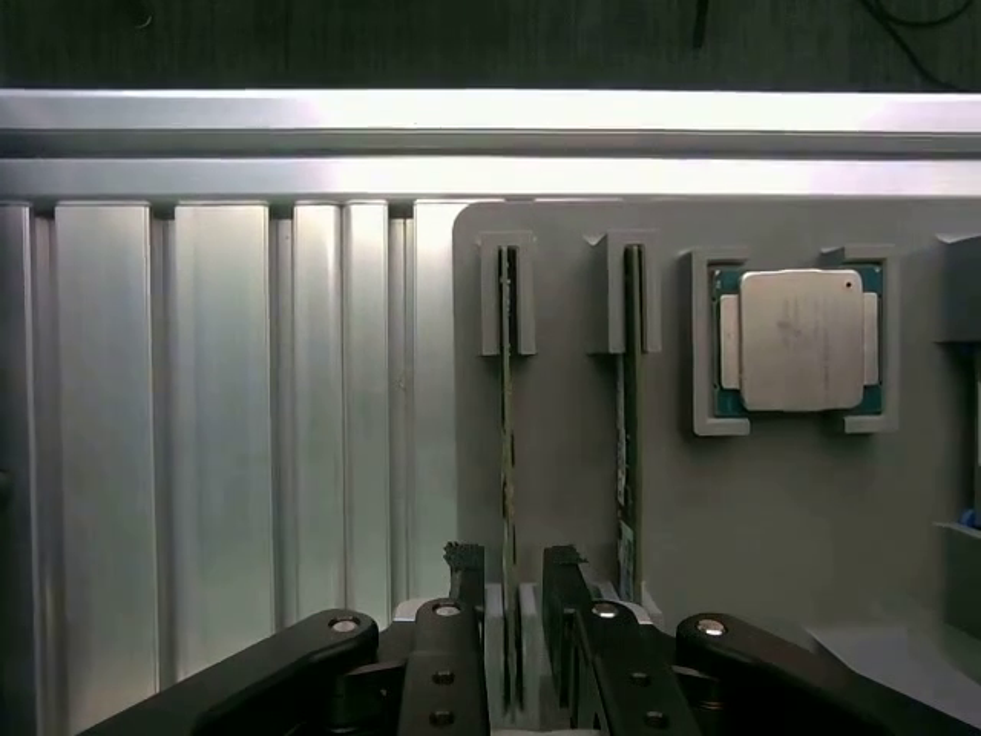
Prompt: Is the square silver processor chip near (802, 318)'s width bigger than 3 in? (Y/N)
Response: N

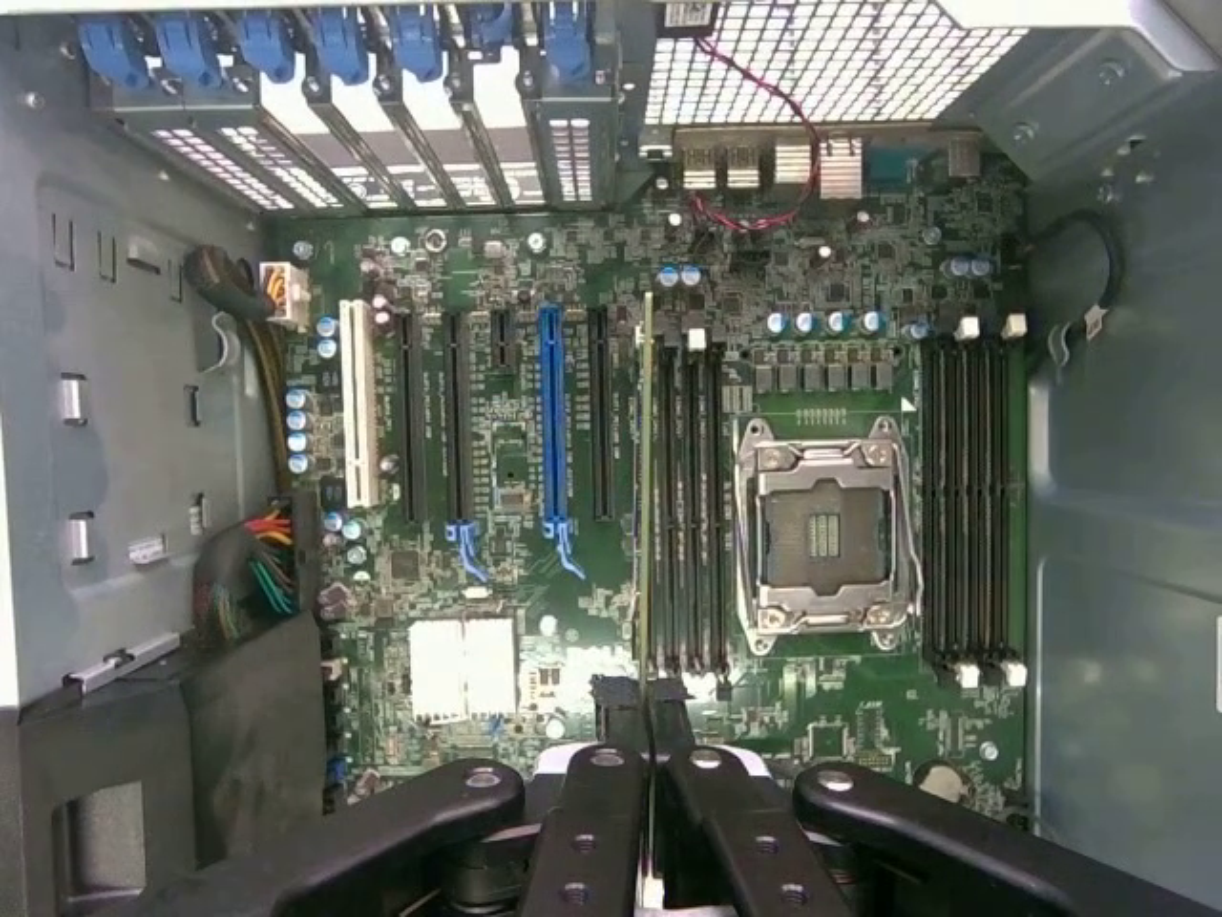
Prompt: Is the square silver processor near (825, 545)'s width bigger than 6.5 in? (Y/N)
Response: N

